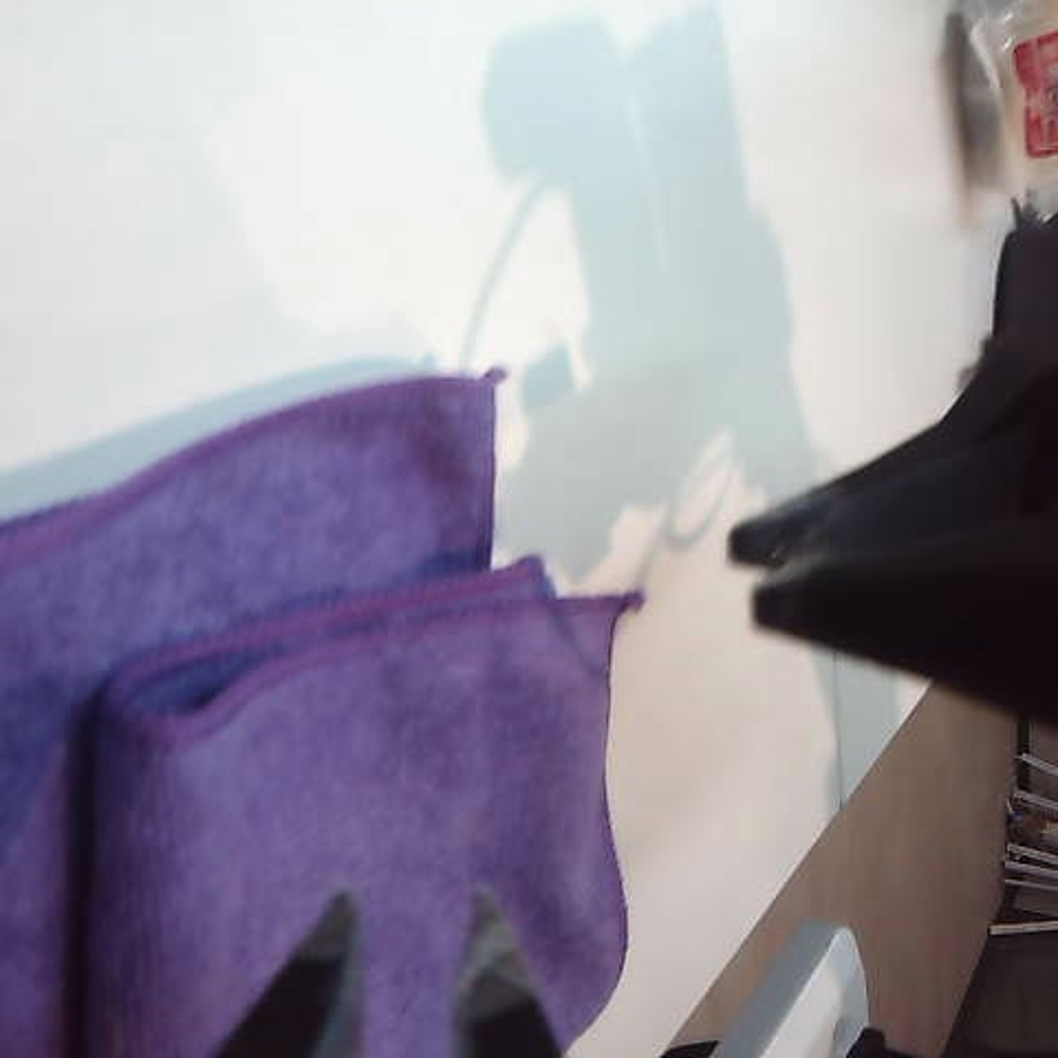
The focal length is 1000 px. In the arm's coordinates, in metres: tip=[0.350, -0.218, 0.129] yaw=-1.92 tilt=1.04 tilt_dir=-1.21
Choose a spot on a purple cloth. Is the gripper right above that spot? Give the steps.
Purple cloth: pixel (408, 765)
Where the gripper would land: (18, 820)
Error right in the picture ~ 0.079 m
Error up in the picture ~ 0.000 m
Picture right, in the arm's axes = (cos(yaw), sin(yaw)) = (cos(-1.92), sin(-1.92)) = (-0.342, -0.940)
Picture up, in the arm's axes = (-sin(yaw), cos(yaw)) = (0.940, -0.342)
Move = error right * picture right + error up * picture up = 0.079 * (-0.342, -0.940) + 0.000 * (0.940, -0.342) = (-0.027, -0.074) m
Goal = tip + move = (0.350, -0.218) + (-0.027, -0.074) = (0.323, -0.292) m
Length of the move = sqrt((-0.027)**2 + (-0.074)**2) = 0.079 m
Lined up (within 0.02 m)? 0.079 >= 0.02, so no
